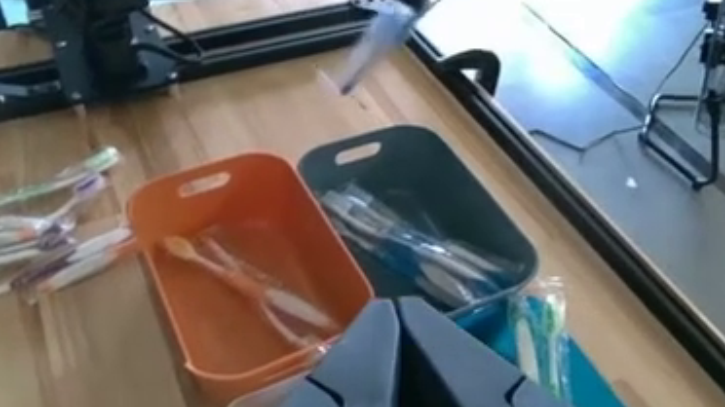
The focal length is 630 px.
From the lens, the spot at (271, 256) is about 57.5 cm away.
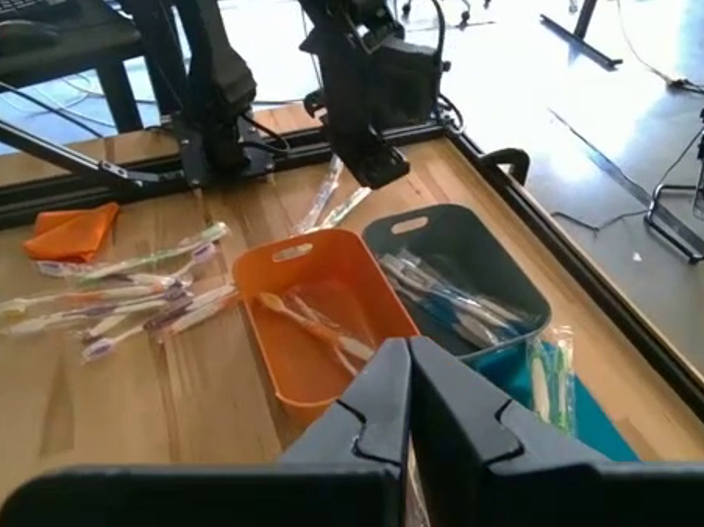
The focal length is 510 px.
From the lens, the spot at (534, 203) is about 71.5 cm away.
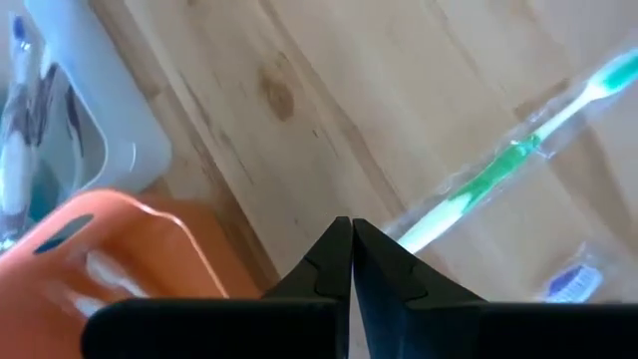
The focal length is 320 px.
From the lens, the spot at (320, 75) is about 21.5 cm away.
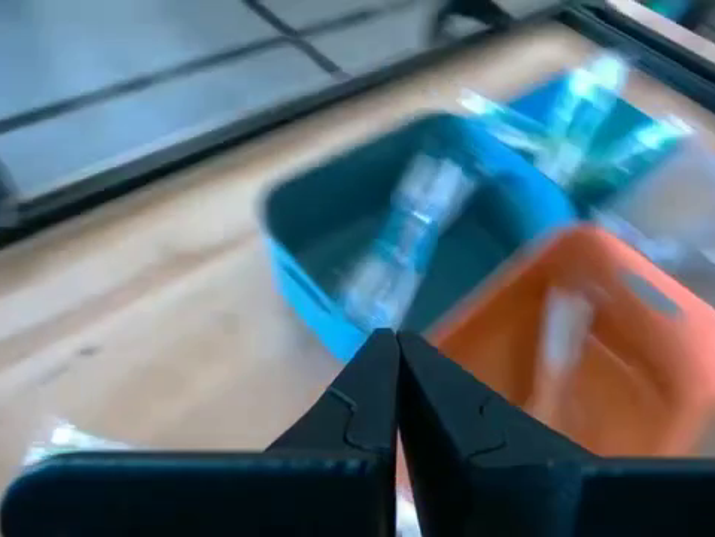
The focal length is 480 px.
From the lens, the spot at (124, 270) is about 35.0 cm away.
